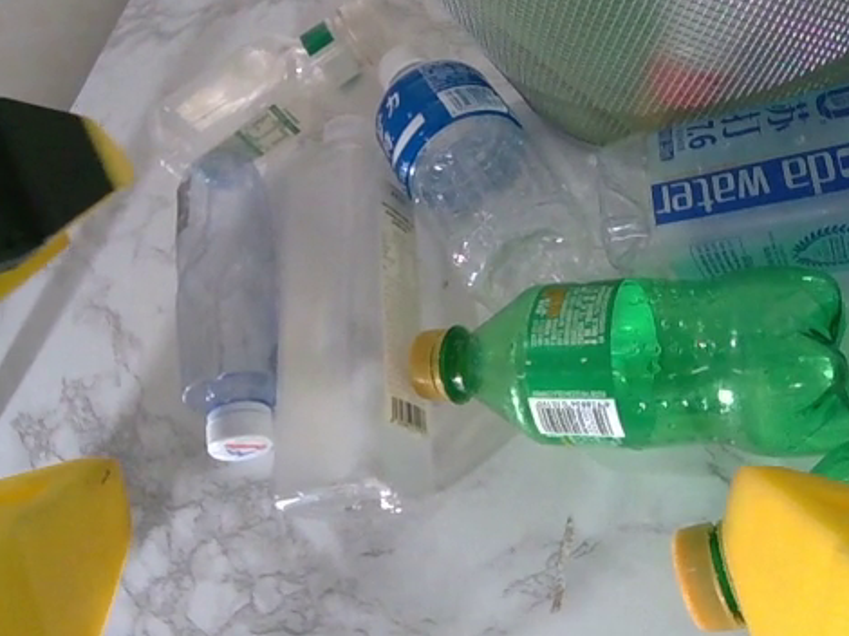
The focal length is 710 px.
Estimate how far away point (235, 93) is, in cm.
44.6
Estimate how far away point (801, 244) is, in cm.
23.3
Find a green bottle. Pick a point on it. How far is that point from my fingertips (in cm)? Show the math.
Where the fingertips would meet: pixel (426, 500), depth ≈ 9.3 cm
Green bottle: pixel (725, 360), depth ≈ 22.4 cm
Ahead = object depth - fingertip depth = 22.4 - 9.3 = 13.1 cm
Right of the fingertips ≈ 9.5 cm
Down from the fingertips ≈ 0.6 cm
Straight-line distance = √(ahead² + right² + down²) = √(13.1² + 9.5² + 0.6²) = 16.2 cm
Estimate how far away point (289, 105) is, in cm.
44.2
